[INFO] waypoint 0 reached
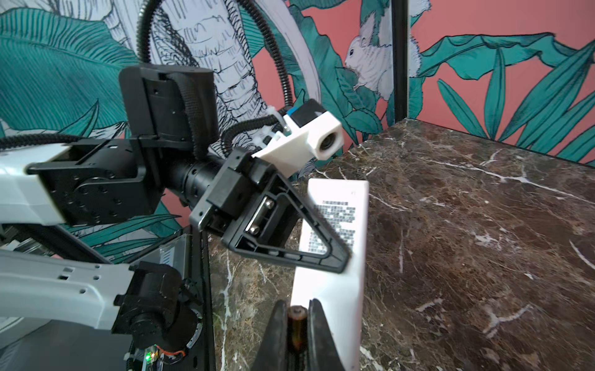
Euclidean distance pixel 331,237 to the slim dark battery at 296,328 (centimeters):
7
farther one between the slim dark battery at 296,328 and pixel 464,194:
pixel 464,194
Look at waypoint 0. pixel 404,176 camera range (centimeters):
49
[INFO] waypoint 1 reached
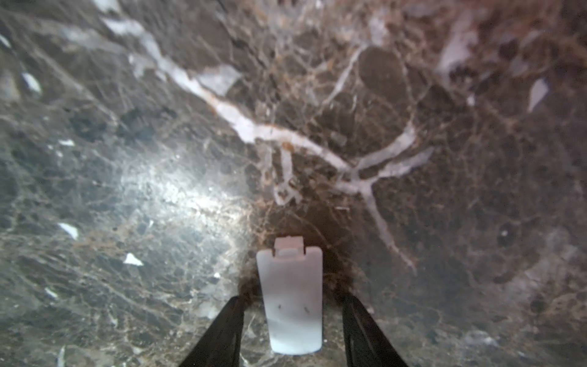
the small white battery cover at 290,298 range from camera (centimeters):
9
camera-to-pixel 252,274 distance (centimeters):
9
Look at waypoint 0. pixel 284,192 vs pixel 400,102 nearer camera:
pixel 284,192
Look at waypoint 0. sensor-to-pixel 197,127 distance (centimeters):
18
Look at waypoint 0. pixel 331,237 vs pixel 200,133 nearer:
pixel 331,237
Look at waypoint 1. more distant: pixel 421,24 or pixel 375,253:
pixel 375,253
